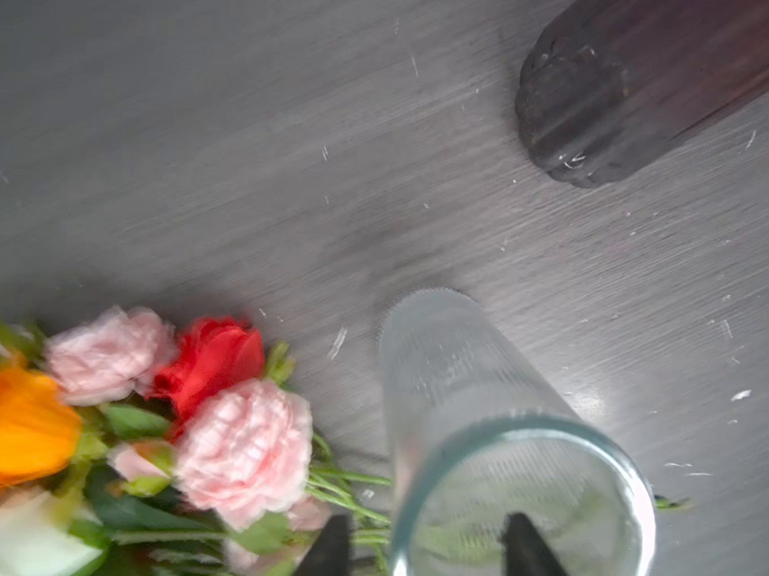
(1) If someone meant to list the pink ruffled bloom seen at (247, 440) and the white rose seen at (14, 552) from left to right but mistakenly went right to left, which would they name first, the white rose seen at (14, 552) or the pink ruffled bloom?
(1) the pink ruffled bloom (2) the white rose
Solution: (1) the pink ruffled bloom
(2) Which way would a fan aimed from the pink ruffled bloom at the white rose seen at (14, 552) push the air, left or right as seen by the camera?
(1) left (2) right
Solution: (1) left
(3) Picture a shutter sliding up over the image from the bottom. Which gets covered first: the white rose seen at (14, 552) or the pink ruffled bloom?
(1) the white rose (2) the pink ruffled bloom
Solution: (1) the white rose
